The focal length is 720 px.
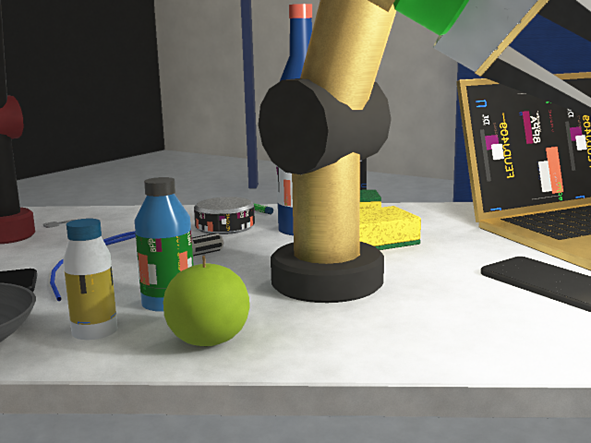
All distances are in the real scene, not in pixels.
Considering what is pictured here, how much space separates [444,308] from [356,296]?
0.088 metres

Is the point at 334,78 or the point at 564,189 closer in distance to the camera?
the point at 334,78

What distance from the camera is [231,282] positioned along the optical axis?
2.034 ft

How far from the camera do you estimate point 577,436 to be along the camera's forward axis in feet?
5.125

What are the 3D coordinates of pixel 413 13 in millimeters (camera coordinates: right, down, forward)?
(84, -149, 512)

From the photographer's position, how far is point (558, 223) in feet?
3.116

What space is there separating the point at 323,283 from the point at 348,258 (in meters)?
0.046

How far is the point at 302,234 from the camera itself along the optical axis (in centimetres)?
74.7

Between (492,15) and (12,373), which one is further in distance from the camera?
(12,373)

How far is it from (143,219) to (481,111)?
1.704ft

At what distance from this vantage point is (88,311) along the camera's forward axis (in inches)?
25.62

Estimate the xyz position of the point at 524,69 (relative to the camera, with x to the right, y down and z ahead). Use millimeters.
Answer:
(174, -116, 546)

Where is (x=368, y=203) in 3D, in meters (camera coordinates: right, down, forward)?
(0.106, -0.026, 1.035)

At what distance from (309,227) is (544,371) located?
271 mm

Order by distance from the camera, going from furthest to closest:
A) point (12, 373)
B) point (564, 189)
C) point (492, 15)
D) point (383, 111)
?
point (564, 189) → point (383, 111) → point (12, 373) → point (492, 15)

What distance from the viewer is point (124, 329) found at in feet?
2.232

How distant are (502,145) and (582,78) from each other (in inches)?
7.11

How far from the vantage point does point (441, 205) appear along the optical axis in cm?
111.3

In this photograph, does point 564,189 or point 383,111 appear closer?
point 383,111

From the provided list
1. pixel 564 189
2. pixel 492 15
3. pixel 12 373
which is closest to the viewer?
pixel 492 15

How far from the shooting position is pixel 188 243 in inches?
28.39

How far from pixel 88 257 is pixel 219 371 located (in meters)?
0.161

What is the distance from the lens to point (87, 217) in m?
1.097
